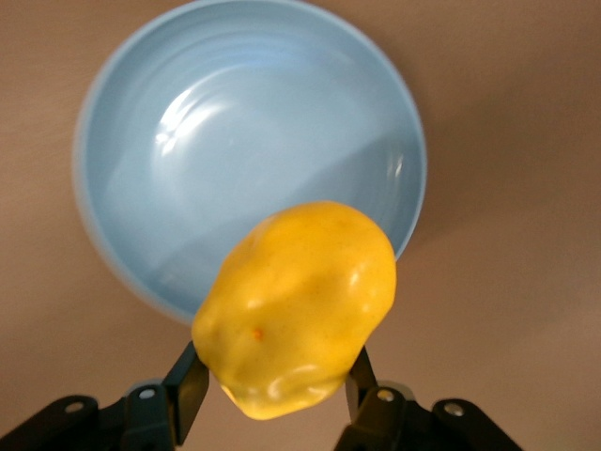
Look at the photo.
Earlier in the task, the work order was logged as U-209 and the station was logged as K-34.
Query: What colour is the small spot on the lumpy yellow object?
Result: Orange
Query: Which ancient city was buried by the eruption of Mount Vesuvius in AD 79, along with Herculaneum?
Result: Pompeii
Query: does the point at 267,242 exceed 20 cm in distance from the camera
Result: Nope
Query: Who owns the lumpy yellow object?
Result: The photo can't show that.
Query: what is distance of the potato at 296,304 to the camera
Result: Estimated at 12.6 cm.
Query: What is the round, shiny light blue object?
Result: It is a shallow bowl or dish.
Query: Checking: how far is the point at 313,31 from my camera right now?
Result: About 19.8 cm from the camera.
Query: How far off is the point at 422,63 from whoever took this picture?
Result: It's roughly 21.9 cm from the lens.
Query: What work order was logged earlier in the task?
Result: The work order was U-209.
